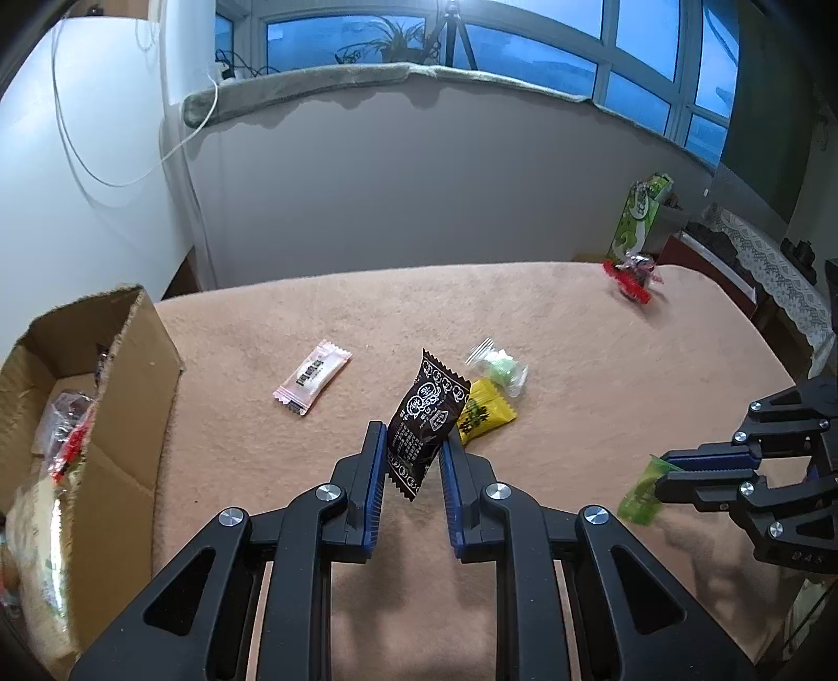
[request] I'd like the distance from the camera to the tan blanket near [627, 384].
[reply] 7in
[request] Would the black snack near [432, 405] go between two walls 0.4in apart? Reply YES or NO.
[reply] NO
